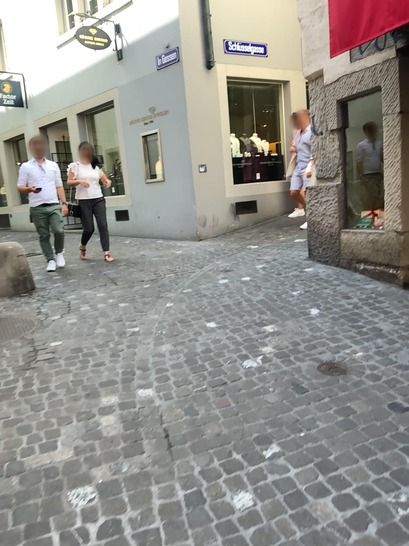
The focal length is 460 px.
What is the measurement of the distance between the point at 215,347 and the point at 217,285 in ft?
4.97

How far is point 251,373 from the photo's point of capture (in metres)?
2.77

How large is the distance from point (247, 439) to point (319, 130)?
356 centimetres

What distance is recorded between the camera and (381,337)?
3148mm

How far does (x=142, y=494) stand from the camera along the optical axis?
1.82 meters

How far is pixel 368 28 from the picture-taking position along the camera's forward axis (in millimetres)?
3031

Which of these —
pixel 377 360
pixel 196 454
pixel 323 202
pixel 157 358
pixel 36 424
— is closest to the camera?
pixel 196 454

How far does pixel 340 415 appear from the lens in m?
2.26

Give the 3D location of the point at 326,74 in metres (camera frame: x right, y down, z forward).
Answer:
(1.19, -1.94, 4.48)

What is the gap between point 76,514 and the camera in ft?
5.69

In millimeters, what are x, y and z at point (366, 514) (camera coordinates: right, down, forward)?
(580, 872, 1638)

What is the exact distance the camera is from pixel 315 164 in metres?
4.80

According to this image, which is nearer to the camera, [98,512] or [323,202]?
[98,512]

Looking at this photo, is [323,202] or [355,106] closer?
[355,106]

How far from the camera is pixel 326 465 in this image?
75.2 inches

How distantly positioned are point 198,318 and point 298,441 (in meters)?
1.83

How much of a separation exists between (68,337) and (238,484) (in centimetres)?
213

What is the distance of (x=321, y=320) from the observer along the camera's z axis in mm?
3533

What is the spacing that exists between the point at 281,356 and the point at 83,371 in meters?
1.29

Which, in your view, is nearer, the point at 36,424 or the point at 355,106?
the point at 36,424

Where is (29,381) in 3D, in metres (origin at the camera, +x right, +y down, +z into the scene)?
(-1.09, 0.68, 2.82)

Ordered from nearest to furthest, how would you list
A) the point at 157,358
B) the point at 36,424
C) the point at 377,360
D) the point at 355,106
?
the point at 36,424
the point at 377,360
the point at 157,358
the point at 355,106

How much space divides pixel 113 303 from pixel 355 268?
246 centimetres
